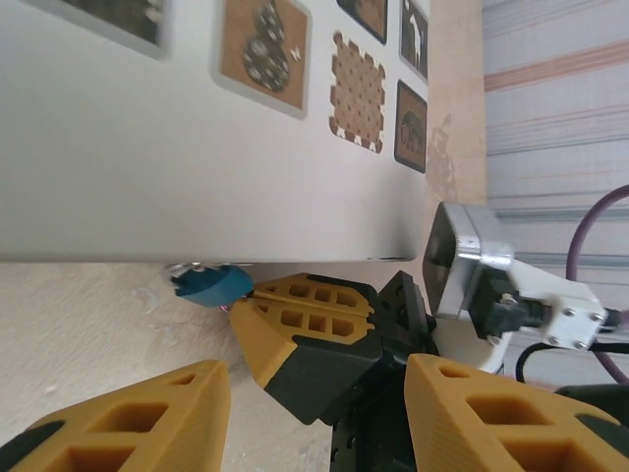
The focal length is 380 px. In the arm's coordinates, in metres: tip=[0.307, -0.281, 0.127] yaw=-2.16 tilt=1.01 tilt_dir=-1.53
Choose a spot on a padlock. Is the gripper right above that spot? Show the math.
Padlock: pixel (208, 285)
Spot straight below the gripper: (109, 323)
Error right in the image ~ 0.019 m
Error up in the image ~ 0.017 m
Image right, in the arm's axes = (cos(yaw), sin(yaw)) = (cos(-2.16), sin(-2.16)) = (-0.556, -0.831)
Image up, in the arm's axes = (-sin(yaw), cos(yaw)) = (0.831, -0.556)
Move = error right * image right + error up * image up = 0.019 * (-0.556, -0.831) + 0.017 * (0.831, -0.556) = (0.004, -0.025) m
Target = tip + move = (0.307, -0.281) + (0.004, -0.025) = (0.311, -0.306) m
Length of the move = sqrt(0.004**2 + (-0.025)**2) = 0.025 m
Lined up (within 0.02 m)? 0.025 >= 0.02, so no
